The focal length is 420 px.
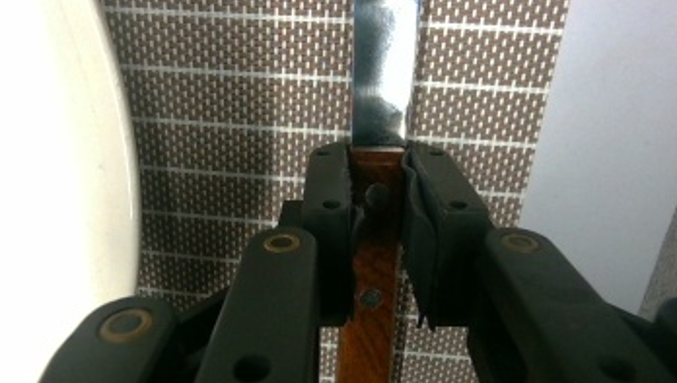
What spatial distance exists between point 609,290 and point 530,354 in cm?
8.0

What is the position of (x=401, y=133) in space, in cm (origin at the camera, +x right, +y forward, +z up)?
(1.5, 9.7, 1.3)

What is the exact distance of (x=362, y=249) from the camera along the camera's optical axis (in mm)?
100

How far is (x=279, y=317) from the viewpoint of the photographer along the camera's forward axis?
0.180ft

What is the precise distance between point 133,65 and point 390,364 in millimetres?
103

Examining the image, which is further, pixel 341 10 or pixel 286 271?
pixel 341 10

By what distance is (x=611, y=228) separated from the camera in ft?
0.35

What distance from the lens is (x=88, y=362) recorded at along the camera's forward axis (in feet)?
0.17

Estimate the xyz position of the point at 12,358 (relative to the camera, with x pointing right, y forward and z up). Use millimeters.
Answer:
(-94, 122, -48)

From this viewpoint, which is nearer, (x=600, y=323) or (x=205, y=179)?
(x=600, y=323)

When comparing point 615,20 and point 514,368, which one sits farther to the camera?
point 615,20

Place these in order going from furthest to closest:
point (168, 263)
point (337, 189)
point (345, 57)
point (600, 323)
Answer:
point (168, 263)
point (345, 57)
point (337, 189)
point (600, 323)

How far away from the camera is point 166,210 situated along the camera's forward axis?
0.12 m

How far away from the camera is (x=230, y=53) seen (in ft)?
0.35

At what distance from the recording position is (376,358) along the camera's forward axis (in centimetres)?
11.1

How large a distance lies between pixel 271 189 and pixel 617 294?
102 millimetres

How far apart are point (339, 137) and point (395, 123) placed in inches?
0.80

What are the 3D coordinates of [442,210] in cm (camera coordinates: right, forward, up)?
(1.8, 7.5, -0.3)

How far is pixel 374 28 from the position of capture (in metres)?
0.09

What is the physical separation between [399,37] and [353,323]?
0.07 metres

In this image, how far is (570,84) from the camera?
0.10 m

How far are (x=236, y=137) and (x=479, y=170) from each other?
0.06m

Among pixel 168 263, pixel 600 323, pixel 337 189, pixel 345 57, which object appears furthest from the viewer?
pixel 168 263
